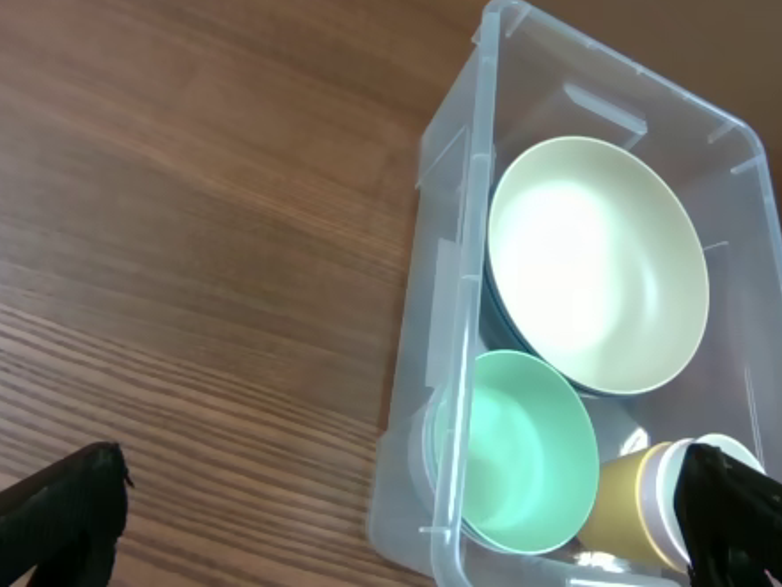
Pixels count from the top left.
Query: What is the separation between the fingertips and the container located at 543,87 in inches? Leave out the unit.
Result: 16.7
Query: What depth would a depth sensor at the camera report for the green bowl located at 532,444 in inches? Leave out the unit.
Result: 15.8
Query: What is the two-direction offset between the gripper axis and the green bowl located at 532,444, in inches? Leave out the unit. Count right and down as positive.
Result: [+3.5, +8.4]
